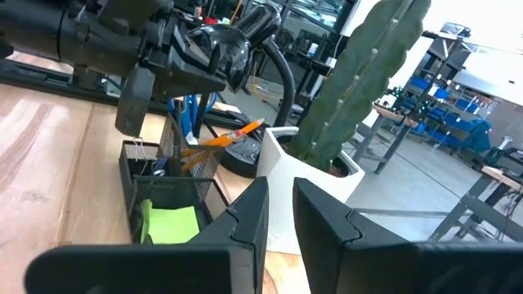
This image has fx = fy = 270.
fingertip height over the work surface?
The drop is 19.8 cm.

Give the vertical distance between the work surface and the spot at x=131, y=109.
It's 15.7 cm up.

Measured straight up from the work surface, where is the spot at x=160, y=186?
Its height is 3.8 cm.

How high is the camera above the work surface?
It's 25.1 cm up.

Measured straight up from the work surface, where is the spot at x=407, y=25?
It's 31.1 cm up.

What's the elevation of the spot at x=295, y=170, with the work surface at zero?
It's 12.5 cm up.

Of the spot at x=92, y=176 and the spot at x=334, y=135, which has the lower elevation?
The spot at x=92, y=176 is lower.

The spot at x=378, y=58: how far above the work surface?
Its height is 27.2 cm.

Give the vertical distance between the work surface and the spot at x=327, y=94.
Its height is 21.2 cm.

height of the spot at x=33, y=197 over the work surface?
It's 0.0 cm up.

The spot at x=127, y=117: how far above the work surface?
It's 14.8 cm up.

